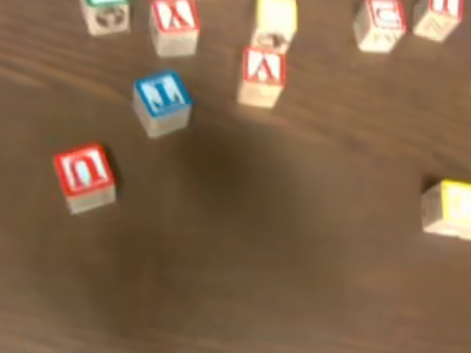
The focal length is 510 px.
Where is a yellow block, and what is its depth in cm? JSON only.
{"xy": [275, 5], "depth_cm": 38.5}
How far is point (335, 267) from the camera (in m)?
0.358
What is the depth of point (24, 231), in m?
0.320
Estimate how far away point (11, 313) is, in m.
0.302
